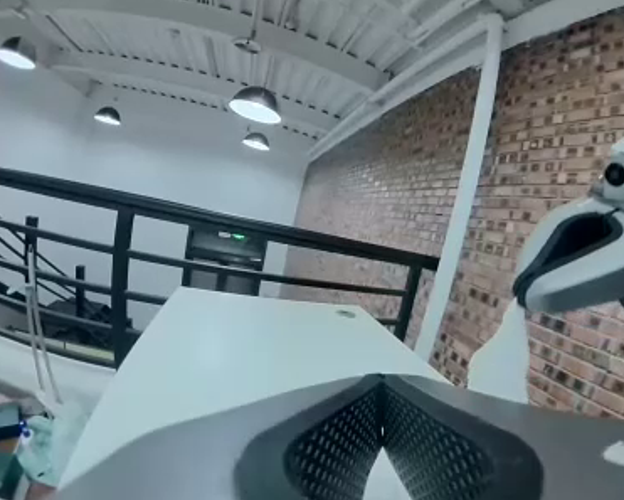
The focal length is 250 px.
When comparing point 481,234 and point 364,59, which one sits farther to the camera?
point 364,59

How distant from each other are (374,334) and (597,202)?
0.626 meters

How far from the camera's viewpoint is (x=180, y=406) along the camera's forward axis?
31.6cm

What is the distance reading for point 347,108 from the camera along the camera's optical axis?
408.5 centimetres

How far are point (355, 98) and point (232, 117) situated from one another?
9.659 feet

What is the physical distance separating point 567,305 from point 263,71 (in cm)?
457.9

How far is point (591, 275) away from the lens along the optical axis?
0.080 metres

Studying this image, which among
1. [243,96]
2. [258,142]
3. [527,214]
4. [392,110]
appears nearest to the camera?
[527,214]

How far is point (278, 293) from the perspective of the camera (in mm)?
6848

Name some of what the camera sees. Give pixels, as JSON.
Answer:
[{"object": "wipe", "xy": [502, 362]}]

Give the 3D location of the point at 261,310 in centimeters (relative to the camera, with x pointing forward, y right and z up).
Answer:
(74.0, -14.8, -17.3)

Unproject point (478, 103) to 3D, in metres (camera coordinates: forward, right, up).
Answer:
(1.030, 0.828, 0.793)

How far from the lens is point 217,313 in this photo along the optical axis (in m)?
0.653

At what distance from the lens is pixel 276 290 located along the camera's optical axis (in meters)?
6.920

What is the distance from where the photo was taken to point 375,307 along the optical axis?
202.0 cm

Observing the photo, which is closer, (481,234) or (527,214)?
(527,214)

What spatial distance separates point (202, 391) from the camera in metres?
0.359

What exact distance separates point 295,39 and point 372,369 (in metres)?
3.229
